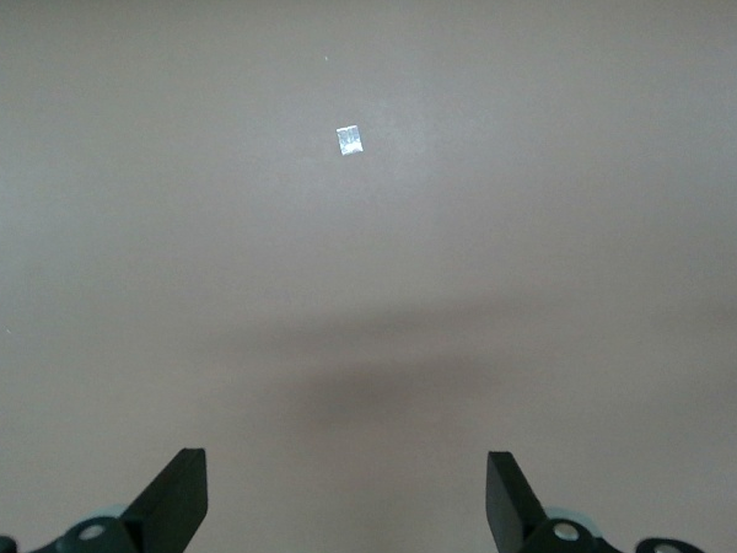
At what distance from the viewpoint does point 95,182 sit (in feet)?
1.847

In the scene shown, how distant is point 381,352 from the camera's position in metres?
0.584

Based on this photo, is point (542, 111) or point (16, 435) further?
point (16, 435)

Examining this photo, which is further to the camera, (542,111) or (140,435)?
(140,435)

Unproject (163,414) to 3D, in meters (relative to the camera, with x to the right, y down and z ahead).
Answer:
(-0.257, 0.174, 0.600)

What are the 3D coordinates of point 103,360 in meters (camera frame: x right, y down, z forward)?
(-0.328, 0.105, 0.593)

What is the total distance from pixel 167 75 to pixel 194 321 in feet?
0.939

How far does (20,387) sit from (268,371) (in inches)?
12.38

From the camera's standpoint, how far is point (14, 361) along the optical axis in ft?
1.959

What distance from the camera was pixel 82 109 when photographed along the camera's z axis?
0.552 m

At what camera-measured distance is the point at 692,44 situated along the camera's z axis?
525mm

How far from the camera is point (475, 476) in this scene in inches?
23.73

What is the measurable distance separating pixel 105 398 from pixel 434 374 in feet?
1.358

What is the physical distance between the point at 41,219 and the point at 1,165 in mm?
74

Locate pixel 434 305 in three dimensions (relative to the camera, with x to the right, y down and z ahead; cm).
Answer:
(8.0, 3.5, 57.5)

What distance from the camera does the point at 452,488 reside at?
606mm

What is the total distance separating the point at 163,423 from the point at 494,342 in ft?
1.398

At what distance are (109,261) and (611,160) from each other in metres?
0.605

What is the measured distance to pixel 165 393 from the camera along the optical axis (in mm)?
597

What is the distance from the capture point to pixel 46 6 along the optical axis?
538 mm

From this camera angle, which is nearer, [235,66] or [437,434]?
[235,66]
